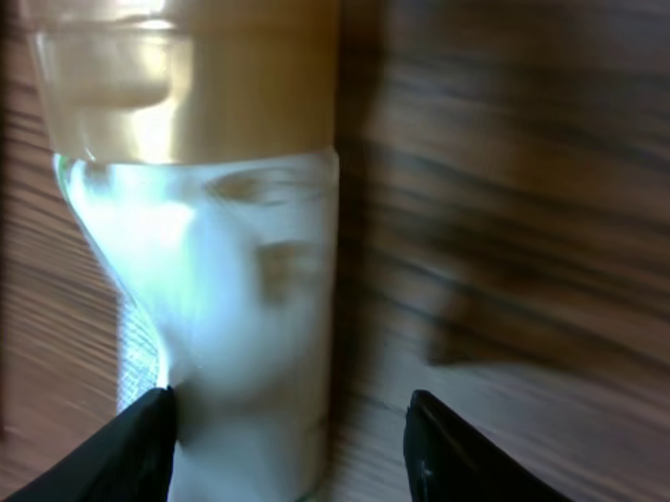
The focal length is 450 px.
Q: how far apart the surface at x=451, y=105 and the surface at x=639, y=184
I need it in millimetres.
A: 35 mm
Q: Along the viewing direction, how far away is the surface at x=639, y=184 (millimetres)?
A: 84 mm
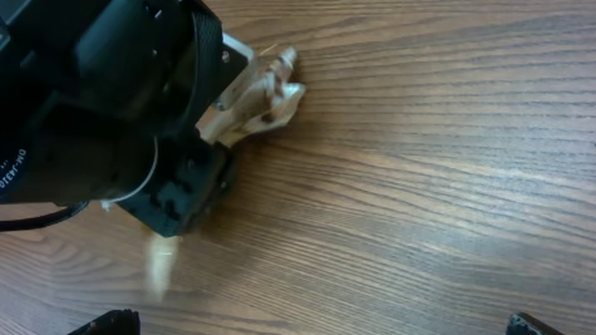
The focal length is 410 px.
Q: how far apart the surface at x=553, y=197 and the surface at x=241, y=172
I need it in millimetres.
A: 272 mm
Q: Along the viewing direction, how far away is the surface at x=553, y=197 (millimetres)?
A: 283 mm
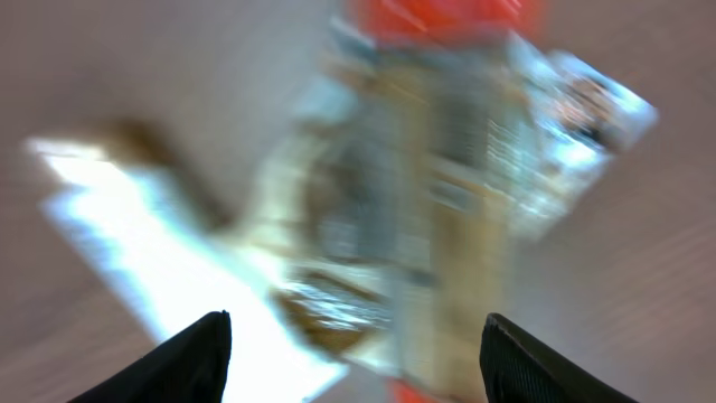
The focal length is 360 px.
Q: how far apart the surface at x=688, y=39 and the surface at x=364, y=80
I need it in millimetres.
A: 178 mm
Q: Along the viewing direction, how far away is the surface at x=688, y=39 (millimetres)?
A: 197 mm
